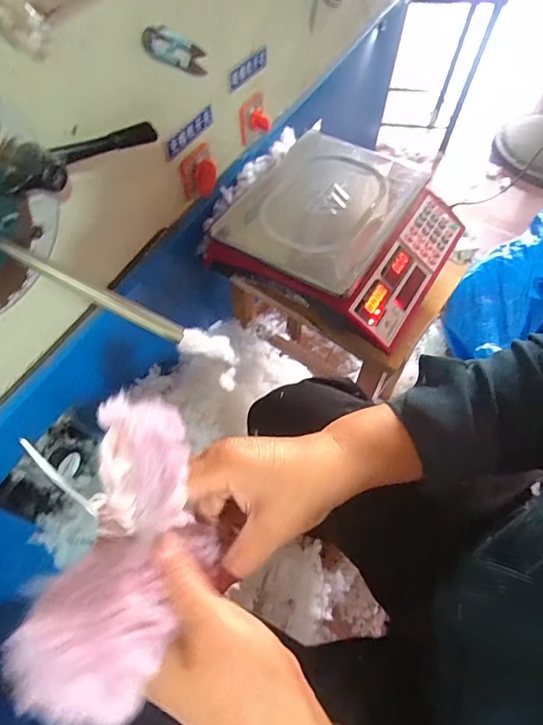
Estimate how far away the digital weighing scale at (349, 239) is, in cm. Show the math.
Opposite edges: (241, 187), (432, 282)
True size ≈ 33.1 cm
Size in pixels = sqrt((432 - 241)^2 + (282 - 187)^2) = 213 px
Focal length ≈ 440 px
Depth = focal length * true size / size in pixels = 440 * 33.1 / 213 = 68.4 cm
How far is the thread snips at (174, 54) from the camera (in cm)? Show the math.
Opposite edges: (141, 34), (207, 71)
True size ≈ 8.4 cm
Size in pixels = sqrt((207 - 141)^2 + (71 - 34)^2) = 76 px
Depth = focal length * true size / size in pixels = 440 * 8.4 / 76 = 48.6 cm
